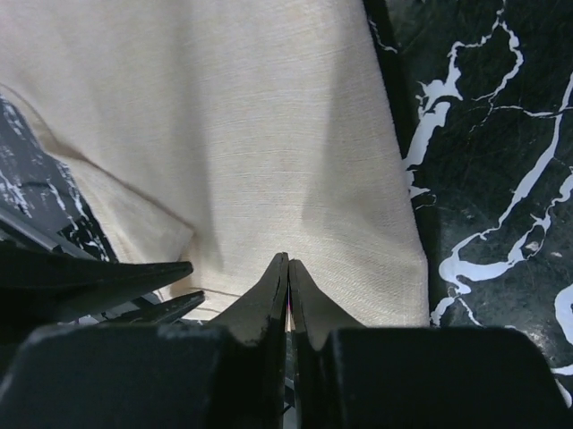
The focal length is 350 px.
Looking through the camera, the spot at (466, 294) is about 0.145 meters away.
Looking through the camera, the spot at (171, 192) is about 0.212 meters away.
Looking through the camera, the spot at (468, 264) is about 0.137 meters away.
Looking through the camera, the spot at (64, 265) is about 0.154 meters away.
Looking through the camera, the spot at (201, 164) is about 0.184 meters away.
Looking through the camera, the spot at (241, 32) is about 0.131 meters away.
